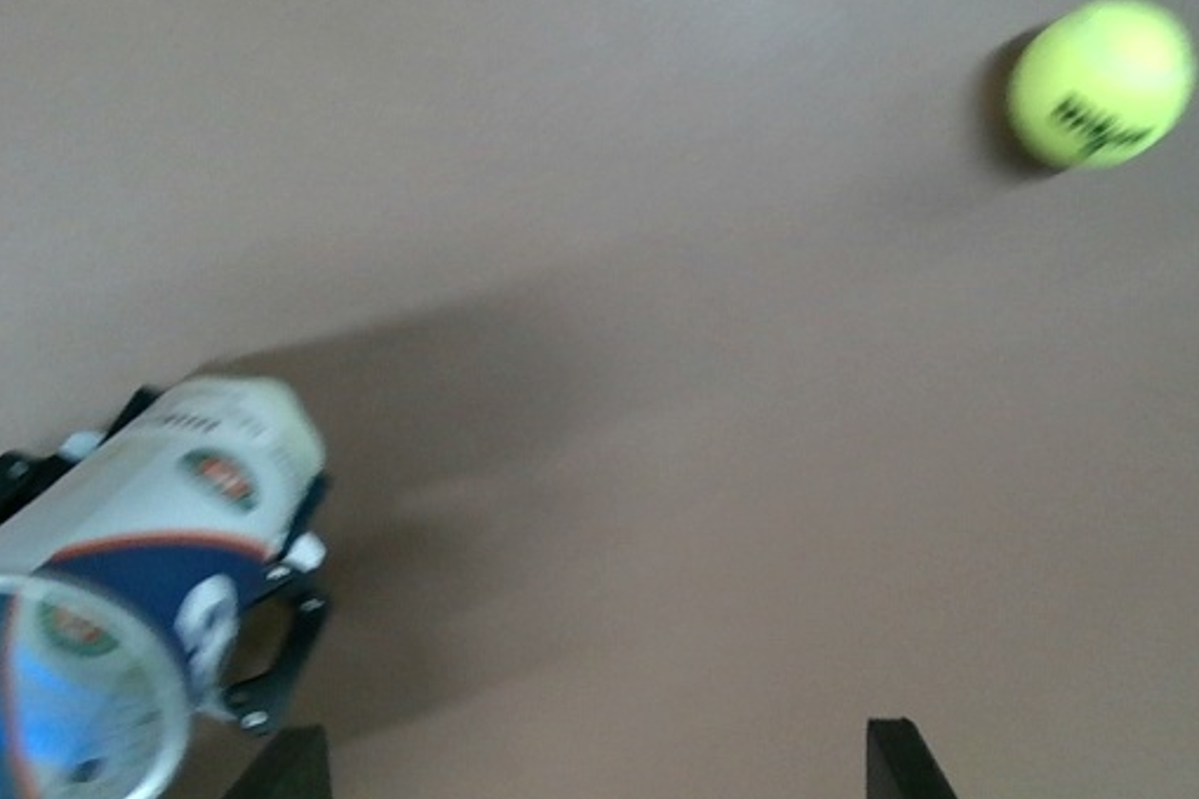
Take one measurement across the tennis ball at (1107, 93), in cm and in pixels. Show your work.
True size: about 6.4 cm
Opposite edges: (1063, 19), (1142, 151)
Apparent size = sqrt((1142 - 1063)^2 + (151 - 19)^2) = 154 px
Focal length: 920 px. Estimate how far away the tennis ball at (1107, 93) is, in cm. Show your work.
Distance from the camera = focal length * true size / apparent size = 920 * 6.4 / 154 = 38.2 cm
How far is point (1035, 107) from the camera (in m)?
0.388
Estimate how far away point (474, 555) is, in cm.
44.3
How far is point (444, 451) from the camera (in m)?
0.427
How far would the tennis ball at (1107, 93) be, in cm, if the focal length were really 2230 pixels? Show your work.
Distance from the camera = focal length * true size / apparent size = 2230 * 6.4 / 154 = 92.7 cm
